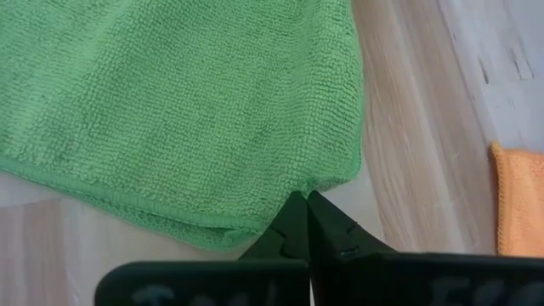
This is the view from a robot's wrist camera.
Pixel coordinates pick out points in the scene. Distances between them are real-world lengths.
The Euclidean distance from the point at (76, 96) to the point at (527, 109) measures 24.3 cm.
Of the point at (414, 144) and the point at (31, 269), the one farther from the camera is the point at (414, 144).
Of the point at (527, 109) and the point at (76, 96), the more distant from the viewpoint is the point at (527, 109).
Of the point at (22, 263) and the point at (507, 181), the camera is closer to the point at (22, 263).
